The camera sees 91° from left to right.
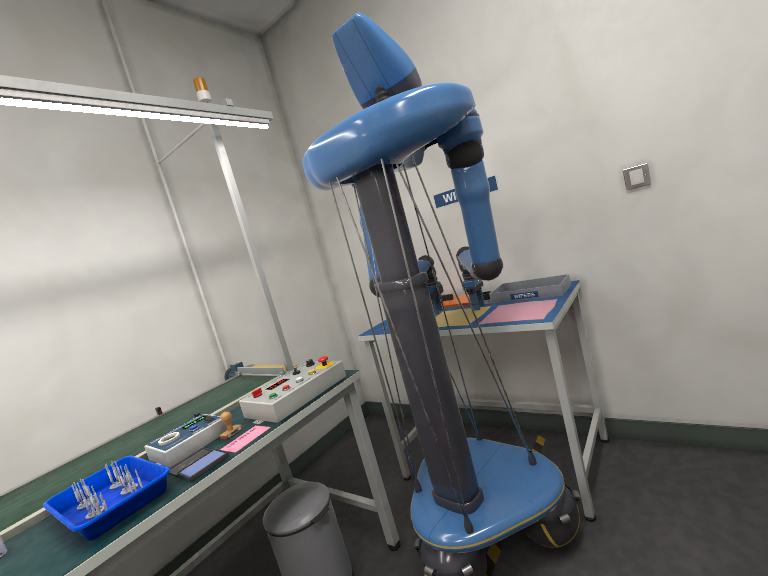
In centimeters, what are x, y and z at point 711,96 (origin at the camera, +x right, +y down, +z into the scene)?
(116.9, -68.4, 133.9)

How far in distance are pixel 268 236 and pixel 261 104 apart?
2.834ft

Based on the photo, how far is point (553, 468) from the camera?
4.439ft

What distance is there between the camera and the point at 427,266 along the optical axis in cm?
164.1

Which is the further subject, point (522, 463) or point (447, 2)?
point (447, 2)

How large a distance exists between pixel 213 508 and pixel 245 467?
1.055m

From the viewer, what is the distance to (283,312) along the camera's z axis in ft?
7.596

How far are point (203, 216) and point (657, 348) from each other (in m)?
2.276

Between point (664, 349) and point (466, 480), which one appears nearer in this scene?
point (466, 480)

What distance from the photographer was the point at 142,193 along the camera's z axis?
1.776 m

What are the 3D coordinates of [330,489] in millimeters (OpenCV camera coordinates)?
(-244, 919, 1710)

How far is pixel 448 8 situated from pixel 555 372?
1.697 meters

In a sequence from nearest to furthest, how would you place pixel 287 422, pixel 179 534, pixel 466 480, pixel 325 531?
pixel 287 422 < pixel 466 480 < pixel 325 531 < pixel 179 534

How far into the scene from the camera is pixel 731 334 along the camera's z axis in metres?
1.480

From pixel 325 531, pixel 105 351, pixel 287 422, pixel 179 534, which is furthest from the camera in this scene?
pixel 179 534

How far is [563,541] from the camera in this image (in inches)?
50.23

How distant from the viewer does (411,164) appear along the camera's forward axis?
1.283 metres

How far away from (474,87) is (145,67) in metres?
1.624

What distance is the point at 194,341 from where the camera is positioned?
187.3 centimetres

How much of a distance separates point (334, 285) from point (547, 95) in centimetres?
169.3

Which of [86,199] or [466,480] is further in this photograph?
[86,199]

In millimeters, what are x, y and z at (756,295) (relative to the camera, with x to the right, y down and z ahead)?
(1399, 28, 1408)

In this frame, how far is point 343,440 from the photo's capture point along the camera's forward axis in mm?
2507
